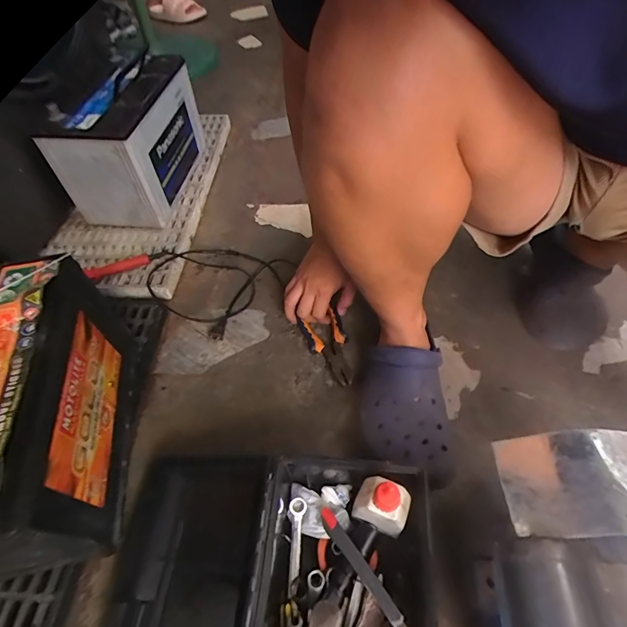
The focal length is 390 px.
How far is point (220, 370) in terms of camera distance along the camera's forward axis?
625 mm

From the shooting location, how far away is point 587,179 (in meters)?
0.411

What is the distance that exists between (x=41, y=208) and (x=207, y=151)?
389mm

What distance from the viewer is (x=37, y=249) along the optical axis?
0.774 metres

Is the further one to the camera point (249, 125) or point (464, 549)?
point (249, 125)

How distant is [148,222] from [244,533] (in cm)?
57.9

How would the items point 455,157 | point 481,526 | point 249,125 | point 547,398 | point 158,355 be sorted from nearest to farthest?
point 455,157 → point 481,526 → point 547,398 → point 158,355 → point 249,125

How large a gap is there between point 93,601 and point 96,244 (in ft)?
1.922

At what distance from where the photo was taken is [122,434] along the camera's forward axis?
516mm

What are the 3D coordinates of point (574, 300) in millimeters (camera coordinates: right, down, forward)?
(411, -21, 613)

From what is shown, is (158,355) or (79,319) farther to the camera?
(158,355)

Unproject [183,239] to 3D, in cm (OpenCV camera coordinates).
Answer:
(-25.5, -14.5, 75.8)

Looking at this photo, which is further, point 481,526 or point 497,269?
point 497,269

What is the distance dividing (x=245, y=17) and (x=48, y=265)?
5.095 feet

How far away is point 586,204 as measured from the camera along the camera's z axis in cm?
43.1

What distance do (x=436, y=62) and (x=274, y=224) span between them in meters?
0.623

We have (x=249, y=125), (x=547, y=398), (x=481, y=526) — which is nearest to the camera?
(x=481, y=526)

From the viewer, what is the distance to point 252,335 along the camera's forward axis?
0.652 metres

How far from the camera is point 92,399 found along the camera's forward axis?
453 mm

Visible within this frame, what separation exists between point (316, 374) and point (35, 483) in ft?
1.218

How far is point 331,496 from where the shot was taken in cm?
47.7

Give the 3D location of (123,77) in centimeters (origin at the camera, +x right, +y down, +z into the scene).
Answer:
(-32.3, -40.2, 66.3)

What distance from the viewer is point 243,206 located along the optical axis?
2.767 feet
